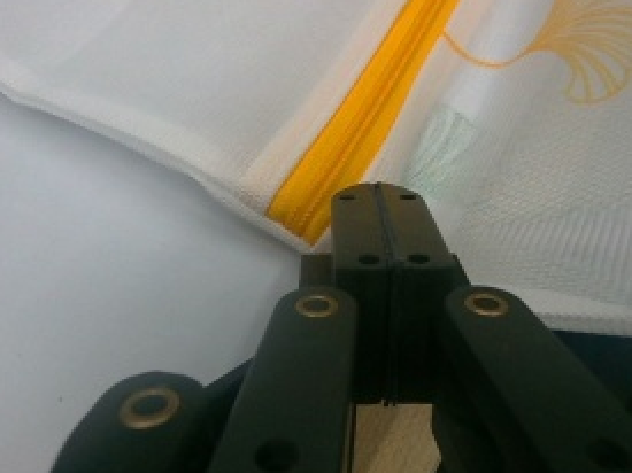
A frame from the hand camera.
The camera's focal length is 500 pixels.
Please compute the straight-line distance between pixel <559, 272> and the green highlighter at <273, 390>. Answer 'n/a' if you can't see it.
n/a
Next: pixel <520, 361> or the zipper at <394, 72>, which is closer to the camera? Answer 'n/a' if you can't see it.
Pixel <520, 361>.
